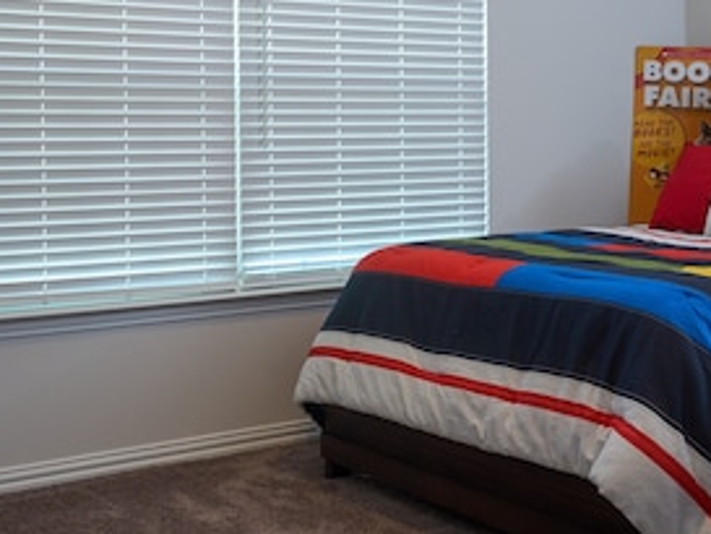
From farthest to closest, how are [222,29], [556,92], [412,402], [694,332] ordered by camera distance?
[556,92]
[222,29]
[412,402]
[694,332]

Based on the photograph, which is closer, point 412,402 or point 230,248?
point 412,402

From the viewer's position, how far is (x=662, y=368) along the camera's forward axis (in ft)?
8.74

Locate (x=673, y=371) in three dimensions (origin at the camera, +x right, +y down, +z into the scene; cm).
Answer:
(68, 22, 264)

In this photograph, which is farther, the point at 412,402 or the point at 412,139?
the point at 412,139

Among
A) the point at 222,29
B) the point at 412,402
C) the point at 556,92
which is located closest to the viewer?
the point at 412,402

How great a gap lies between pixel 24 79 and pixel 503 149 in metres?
2.03

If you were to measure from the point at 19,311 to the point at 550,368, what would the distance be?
160 cm

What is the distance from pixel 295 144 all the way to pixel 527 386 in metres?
1.49

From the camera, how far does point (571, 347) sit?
2878 mm

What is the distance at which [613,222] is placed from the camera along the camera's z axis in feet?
16.8

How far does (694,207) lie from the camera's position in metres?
4.23

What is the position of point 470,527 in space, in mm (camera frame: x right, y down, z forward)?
(305, 708, 3301)

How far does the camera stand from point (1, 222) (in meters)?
3.44

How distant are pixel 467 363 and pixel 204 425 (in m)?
1.19

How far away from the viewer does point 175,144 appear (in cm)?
379

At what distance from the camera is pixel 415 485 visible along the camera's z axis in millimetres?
3395

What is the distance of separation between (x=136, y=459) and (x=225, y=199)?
0.92 metres

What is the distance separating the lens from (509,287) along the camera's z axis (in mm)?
3106

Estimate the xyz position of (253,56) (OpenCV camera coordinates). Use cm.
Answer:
(-35, -73, 395)

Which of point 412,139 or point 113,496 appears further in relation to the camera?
point 412,139

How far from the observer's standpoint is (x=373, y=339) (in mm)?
3450

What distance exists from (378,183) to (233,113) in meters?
0.68
